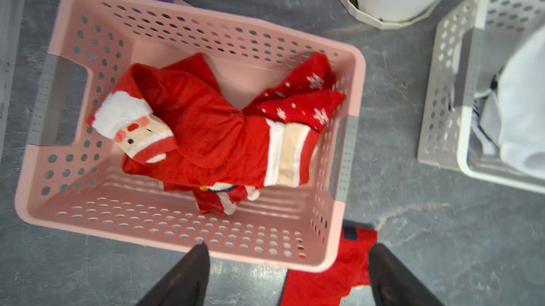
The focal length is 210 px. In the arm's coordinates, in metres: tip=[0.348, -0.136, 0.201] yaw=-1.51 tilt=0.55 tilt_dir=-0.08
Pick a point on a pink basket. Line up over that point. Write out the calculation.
Pink basket: at (177, 235)
Where the gripper would land: (273, 189)
Error right in the image: about -0.097 m
Error up in the image: about -0.031 m
Image right, in the arm's axes = (cos(yaw), sin(yaw)) = (cos(-1.51), sin(-1.51)) = (0.061, -0.998)
Image up, in the arm's axes = (-sin(yaw), cos(yaw)) = (0.998, 0.061)
Move = error right * image right + error up * image up = -0.097 * (0.061, -0.998) + (-0.031) * (0.998, 0.061) = (-0.037, 0.095) m
Target = tip + move = (0.348, -0.136) + (-0.037, 0.095) = (0.311, -0.041) m
Length of the move = sqrt((-0.037)^2 + 0.095^2) = 0.102 m
Lined up before the move (within 0.02 m)? 0.102 >= 0.02, so no
